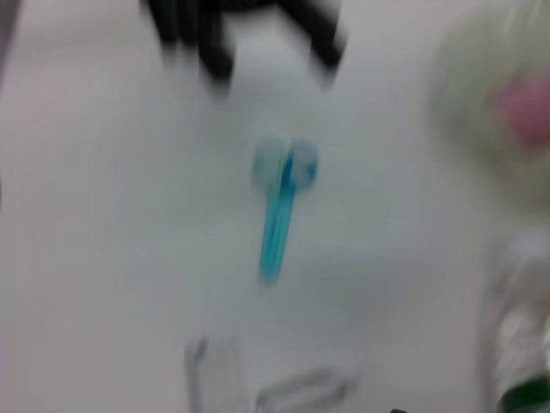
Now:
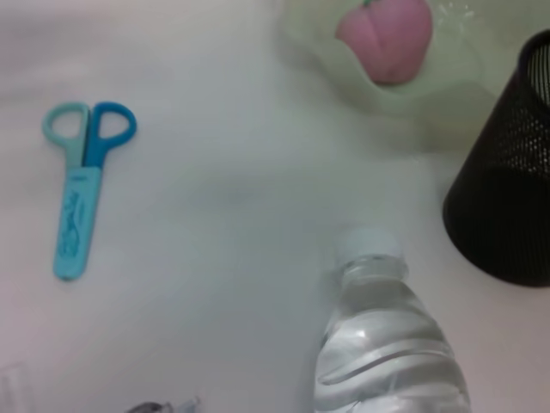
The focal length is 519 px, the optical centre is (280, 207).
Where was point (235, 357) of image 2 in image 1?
[389, 334]
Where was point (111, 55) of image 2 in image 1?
[301, 110]
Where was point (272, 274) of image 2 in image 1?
[420, 281]
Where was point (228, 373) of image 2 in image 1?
[383, 344]
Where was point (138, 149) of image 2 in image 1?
[319, 178]
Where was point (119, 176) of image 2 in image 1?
[305, 196]
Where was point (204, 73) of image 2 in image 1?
[371, 128]
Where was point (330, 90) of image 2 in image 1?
[475, 149]
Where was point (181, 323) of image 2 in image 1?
[349, 303]
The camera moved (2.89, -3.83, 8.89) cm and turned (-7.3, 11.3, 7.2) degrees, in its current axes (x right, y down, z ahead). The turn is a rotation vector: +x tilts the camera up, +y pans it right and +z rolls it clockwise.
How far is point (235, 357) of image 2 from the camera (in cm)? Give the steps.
Same point in image 1: (389, 334)
Lens distortion: small
With the camera's turn undone = (389, 334) rotated by (7.3, -11.3, -7.2) degrees = (294, 256)
Parallax in y = 256 - 357 = -101 px
Pixels from centre = 256 - 207 = 49 px
Depth = (focal length · move down - pixels from centre · move ahead) / parallax = (519 · (-3.83) - 49 · 8.89) / (-101) = (-1987.77 - 435.61) / (-101) = -2423.38 / (-101) = 24.0 cm
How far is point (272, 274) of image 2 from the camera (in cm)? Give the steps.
Same point in image 1: (420, 281)
Lens distortion: small
With the camera's turn undone = (420, 281) rotated by (7.3, -11.3, -7.2) degrees = (318, 202)
Parallax in y = 202 - 274 = -72 px
Pixels from centre = 202 - 207 = -5 px
Depth = (focal length · move down - pixels from centre · move ahead) / parallax = (519 · (-3.83) - (-5) · 8.89) / (-72) = (-1987.77 - (-44.45)) / (-72) = -1943.32 / (-72) = 27.0 cm
